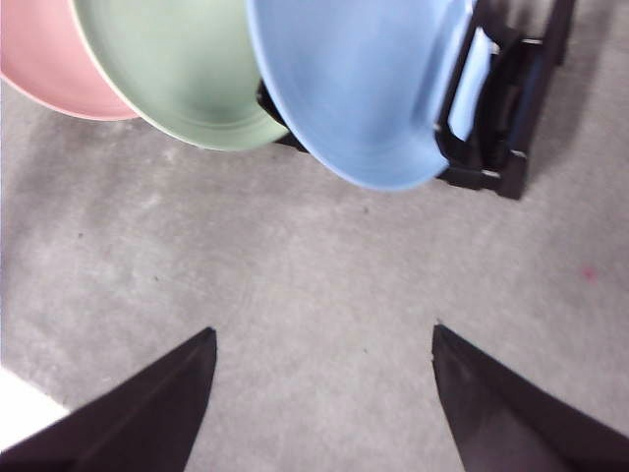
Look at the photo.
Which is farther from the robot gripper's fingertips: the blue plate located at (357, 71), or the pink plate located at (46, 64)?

the pink plate

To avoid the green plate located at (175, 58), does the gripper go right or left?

right

